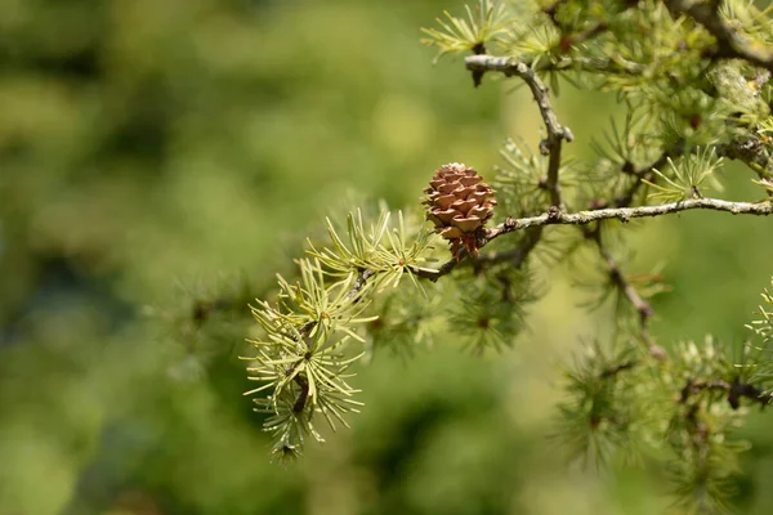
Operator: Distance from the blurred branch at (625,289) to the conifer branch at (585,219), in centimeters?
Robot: approx. 12 cm
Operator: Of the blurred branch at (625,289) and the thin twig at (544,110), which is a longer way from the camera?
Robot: the blurred branch
